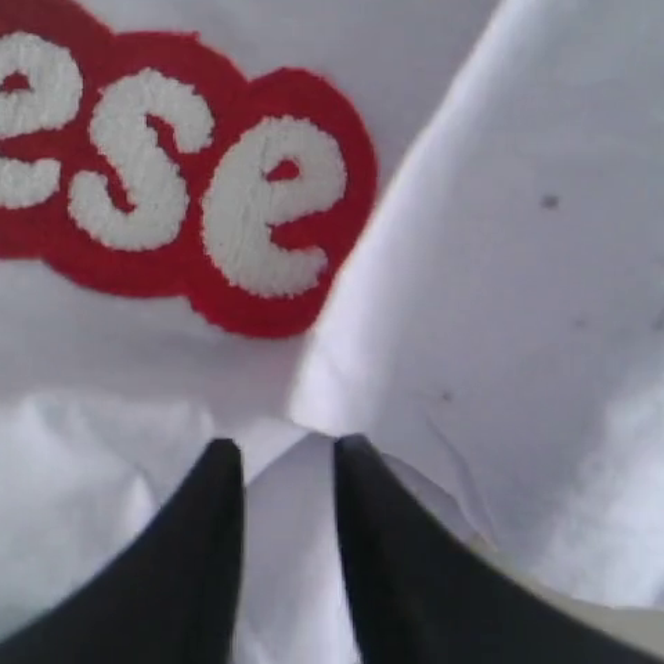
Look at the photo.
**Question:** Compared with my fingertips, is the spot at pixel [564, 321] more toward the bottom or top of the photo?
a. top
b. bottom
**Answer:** a

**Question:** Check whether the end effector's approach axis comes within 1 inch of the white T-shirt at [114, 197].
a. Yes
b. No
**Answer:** b

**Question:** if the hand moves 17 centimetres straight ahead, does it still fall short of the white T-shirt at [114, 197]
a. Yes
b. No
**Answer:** b

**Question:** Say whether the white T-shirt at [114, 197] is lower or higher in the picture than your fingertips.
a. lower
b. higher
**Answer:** b

